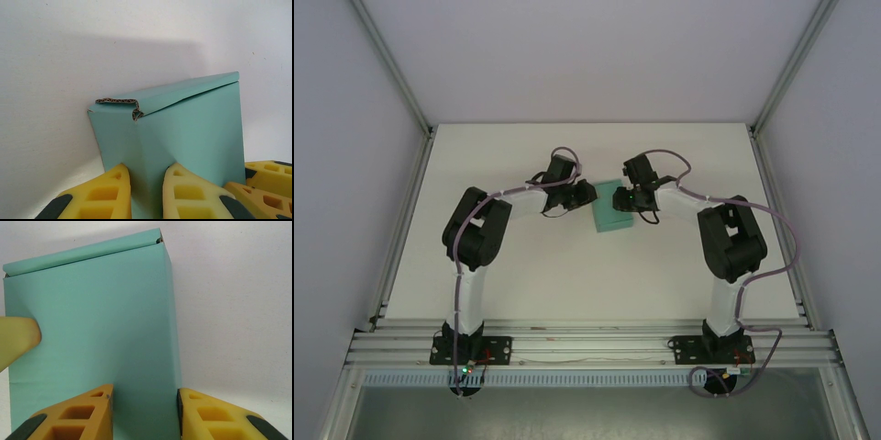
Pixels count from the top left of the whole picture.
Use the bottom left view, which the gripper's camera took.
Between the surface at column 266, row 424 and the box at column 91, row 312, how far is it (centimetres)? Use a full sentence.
distance from the box at column 91, row 312 to the surface at column 266, row 424 is roughly 8.8 centimetres
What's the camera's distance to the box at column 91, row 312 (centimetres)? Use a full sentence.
The distance from the camera to the box at column 91, row 312 is 9.5 centimetres.
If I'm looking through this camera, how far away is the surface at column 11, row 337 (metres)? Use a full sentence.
Along the camera's viewing axis, the surface at column 11, row 337 is 0.093 metres out.
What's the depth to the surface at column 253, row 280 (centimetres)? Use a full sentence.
From where the picture was taken, the surface at column 253, row 280 is about 11.0 centimetres away.
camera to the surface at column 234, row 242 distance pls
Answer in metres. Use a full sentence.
From where the picture was taken, the surface at column 234, row 242 is about 0.114 metres away.
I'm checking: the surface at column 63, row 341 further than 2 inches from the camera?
yes
